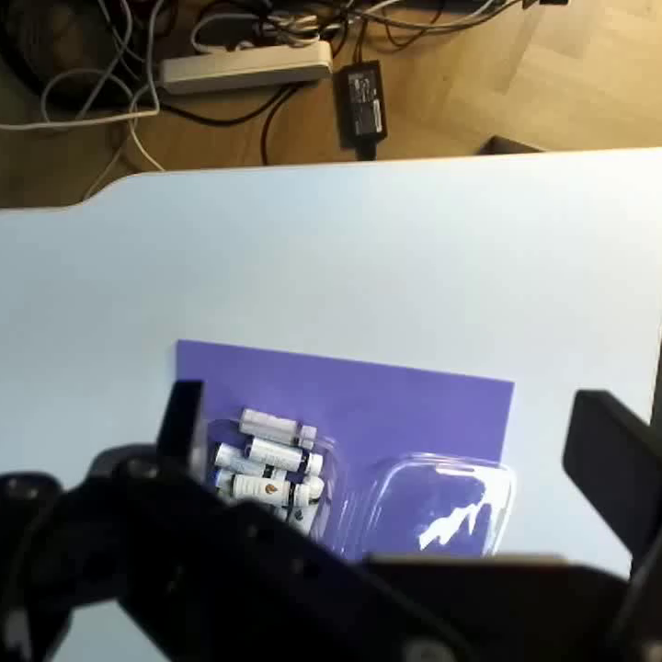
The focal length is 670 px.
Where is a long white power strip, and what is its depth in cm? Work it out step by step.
Position in the image: (273, 65)
Endpoints: (160, 78), (331, 59)
Span in the image = sqrt((331 - 160)^2 + (78 - 59)^2) = 172 px
Physical span ≈ 35.1 cm
Depth = focal length * physical span / span in the image = 670 * 35.1 / 172 = 136.7 cm
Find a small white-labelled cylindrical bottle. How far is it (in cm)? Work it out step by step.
Position in the image: (273, 453)
Endpoints: (246, 447), (322, 467)
Span in the image = sqrt((322 - 246)^2 + (467 - 447)^2) = 79 px
Physical span ≈ 7.9 cm
Depth = focal length * physical span / span in the image = 670 * 7.9 / 79 = 67.0 cm
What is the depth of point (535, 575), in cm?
9.4
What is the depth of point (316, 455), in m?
0.673
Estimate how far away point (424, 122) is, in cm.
145.4
